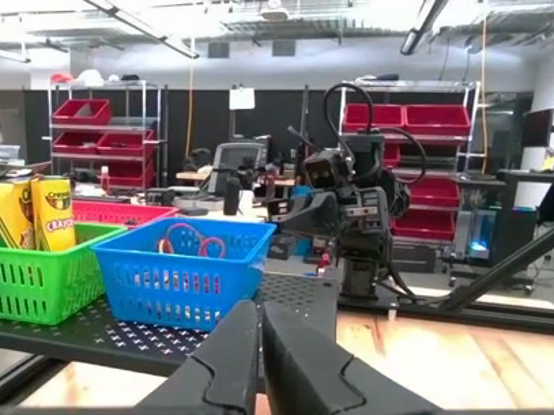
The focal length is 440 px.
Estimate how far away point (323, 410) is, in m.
0.06
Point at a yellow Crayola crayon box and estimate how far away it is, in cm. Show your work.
Position in the image: (52, 191)
Endpoints: (35, 215), (71, 212)
Size in pixels = sqrt((71 - 35)**2 + (215 - 212)**2) = 36 px
Real size ~ 2.7 cm
Depth = focal length * real size / size in pixels = 440 * 2.7 / 36 = 33.0 cm
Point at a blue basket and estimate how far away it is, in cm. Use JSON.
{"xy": [177, 290], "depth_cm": 29.9}
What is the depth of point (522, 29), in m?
4.08
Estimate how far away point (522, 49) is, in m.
4.13
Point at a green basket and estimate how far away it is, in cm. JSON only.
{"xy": [31, 286], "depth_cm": 29.8}
